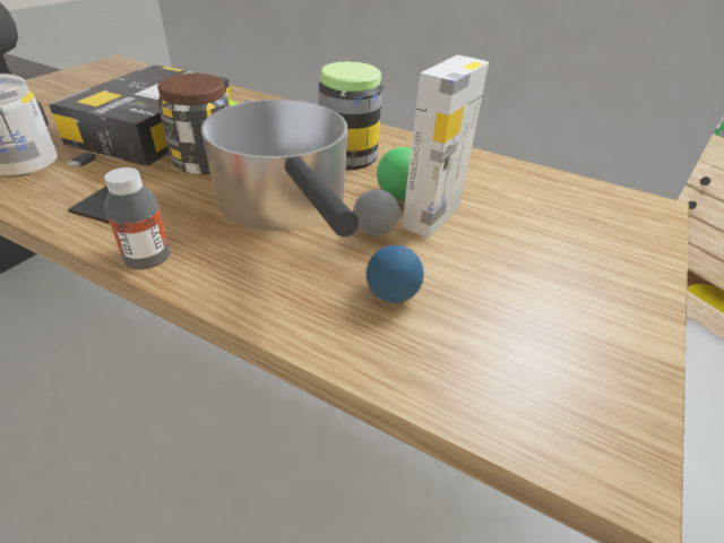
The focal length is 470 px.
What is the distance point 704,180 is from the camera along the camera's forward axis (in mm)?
1403

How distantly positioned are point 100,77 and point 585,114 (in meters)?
0.91

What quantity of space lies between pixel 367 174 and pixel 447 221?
15.0 centimetres

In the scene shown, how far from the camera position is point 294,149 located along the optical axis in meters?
0.67

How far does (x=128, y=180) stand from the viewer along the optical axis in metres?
0.44

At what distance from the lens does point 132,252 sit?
1.574ft

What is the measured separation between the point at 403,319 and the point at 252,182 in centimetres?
22.4

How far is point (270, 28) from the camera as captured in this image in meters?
1.00

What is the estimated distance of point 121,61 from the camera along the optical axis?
1016 mm

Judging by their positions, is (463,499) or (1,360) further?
(1,360)

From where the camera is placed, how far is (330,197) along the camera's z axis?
15.51 inches

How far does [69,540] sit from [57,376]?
17.59 inches

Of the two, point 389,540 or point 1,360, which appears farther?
point 1,360

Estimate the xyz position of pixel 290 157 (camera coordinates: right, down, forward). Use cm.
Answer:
(-7.6, -12.1, 50.1)

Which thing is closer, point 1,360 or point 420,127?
point 420,127

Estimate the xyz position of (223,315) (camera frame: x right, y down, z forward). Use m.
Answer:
(-0.132, 0.041, 0.449)

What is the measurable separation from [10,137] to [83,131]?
0.10 m

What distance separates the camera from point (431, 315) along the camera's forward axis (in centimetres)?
46.2

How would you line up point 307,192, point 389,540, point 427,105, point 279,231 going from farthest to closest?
point 389,540
point 279,231
point 427,105
point 307,192

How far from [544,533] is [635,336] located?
72.4cm

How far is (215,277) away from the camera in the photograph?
490 mm

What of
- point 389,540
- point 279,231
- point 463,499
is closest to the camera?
point 279,231

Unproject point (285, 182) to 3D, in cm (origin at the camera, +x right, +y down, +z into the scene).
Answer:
(-8.4, -9.7, 51.9)
